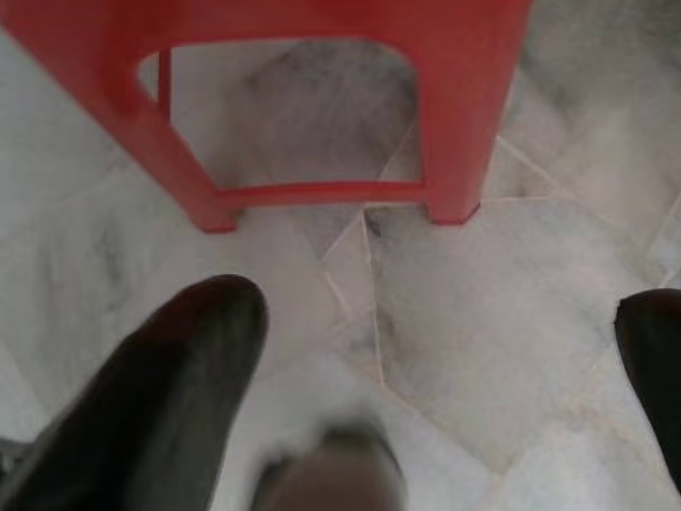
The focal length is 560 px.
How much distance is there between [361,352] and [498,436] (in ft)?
0.595

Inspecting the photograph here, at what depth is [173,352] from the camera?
71 mm

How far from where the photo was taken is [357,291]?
25.29 inches

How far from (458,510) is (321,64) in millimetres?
535

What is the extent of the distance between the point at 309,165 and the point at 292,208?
0.174 feet

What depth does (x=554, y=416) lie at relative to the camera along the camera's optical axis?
0.615 meters

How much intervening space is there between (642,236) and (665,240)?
0.026 meters

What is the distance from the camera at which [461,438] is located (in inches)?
24.39

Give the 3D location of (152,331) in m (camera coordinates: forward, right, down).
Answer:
(0.075, -0.025, 0.010)

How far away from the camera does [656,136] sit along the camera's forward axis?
63.6cm

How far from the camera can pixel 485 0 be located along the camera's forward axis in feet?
0.743

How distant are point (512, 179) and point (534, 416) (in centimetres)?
27.1

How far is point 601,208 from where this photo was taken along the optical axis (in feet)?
2.076

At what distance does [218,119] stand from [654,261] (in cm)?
53.1

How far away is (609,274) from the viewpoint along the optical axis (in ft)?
2.052

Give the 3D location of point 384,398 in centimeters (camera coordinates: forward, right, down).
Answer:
(62.9, 5.0, 16.2)

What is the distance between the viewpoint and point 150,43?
0.249 m

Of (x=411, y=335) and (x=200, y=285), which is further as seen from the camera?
(x=411, y=335)

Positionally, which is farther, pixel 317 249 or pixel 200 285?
pixel 317 249

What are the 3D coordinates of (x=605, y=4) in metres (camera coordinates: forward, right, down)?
(0.655, 0.314, -0.297)
